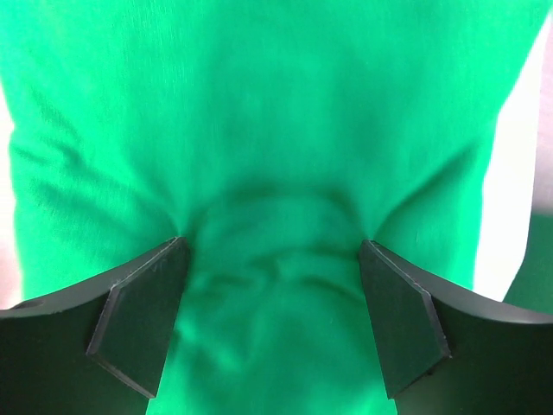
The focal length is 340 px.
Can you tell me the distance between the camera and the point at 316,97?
13.8 cm

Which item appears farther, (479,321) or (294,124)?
(294,124)

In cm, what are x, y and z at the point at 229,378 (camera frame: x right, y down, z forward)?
(-2.2, 7.7, 15.2)

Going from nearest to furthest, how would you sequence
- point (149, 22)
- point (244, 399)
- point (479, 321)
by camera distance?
point (479, 321) < point (149, 22) < point (244, 399)

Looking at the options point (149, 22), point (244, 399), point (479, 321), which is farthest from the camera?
point (244, 399)

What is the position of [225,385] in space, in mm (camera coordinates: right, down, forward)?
(-24, 80, 152)

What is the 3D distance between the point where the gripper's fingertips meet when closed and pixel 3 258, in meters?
0.185

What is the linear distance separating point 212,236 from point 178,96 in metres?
0.060

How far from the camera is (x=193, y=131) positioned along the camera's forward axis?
0.139 metres

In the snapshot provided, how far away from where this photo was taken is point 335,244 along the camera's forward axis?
14.7cm

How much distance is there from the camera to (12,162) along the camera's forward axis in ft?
0.449

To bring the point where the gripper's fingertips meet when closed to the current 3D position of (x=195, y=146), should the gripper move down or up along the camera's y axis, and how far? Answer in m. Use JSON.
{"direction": "up", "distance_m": 0.043}

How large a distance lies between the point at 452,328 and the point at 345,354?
0.086 metres

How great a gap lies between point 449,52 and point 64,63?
0.152m

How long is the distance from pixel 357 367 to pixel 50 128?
0.540 ft

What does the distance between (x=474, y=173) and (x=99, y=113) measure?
6.16 inches

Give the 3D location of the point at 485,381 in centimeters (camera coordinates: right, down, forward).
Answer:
(3.9, 3.3, 6.4)

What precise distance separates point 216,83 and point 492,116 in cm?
11.3

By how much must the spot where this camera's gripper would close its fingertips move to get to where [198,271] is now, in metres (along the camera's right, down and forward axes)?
(-0.032, 0.010, 0.000)

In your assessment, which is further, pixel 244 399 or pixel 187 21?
pixel 244 399

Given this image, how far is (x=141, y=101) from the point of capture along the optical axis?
0.136 meters

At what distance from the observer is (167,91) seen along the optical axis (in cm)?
13.6

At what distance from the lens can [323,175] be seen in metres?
0.142

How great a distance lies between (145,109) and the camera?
137 mm

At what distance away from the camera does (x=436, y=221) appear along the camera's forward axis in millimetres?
142

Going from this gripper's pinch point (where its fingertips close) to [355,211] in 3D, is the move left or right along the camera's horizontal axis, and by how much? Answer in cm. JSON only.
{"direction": "right", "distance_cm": 3.6}

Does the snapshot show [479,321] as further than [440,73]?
No
